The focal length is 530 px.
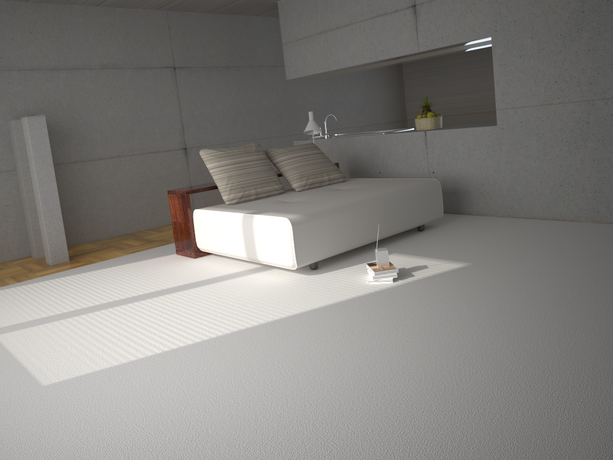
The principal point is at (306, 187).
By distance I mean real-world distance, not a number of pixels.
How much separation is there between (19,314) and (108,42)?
4.28 meters

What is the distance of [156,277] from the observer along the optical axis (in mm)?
4940

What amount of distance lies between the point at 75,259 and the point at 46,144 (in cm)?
136

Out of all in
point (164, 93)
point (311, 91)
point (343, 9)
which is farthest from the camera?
point (311, 91)

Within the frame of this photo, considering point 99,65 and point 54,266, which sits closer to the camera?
point 54,266

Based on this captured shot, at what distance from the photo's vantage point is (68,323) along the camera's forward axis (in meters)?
3.91

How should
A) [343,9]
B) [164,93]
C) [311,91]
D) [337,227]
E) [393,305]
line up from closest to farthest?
[393,305]
[337,227]
[343,9]
[164,93]
[311,91]

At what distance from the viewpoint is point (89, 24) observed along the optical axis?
711 centimetres

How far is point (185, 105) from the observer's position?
8.08m

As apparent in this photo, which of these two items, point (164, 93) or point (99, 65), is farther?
point (164, 93)

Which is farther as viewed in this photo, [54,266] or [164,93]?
[164,93]

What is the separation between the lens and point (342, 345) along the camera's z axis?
9.87 feet

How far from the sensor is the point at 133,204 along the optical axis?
7561 mm

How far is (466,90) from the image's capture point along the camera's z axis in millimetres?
10497

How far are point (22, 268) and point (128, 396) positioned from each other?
4068 mm

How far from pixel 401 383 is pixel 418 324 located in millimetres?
703

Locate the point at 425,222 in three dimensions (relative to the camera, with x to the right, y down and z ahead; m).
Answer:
(1.24, 0.36, 5.52)

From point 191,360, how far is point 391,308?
1.32m

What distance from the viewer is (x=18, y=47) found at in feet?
21.5

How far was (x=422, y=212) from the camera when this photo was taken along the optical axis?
5.48 metres

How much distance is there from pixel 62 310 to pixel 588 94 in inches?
199

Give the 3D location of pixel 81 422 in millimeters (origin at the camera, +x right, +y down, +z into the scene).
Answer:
(-1056, 1100, 2479)

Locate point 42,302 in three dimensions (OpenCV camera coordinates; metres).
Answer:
(-2.27, 0.98, 4.55)
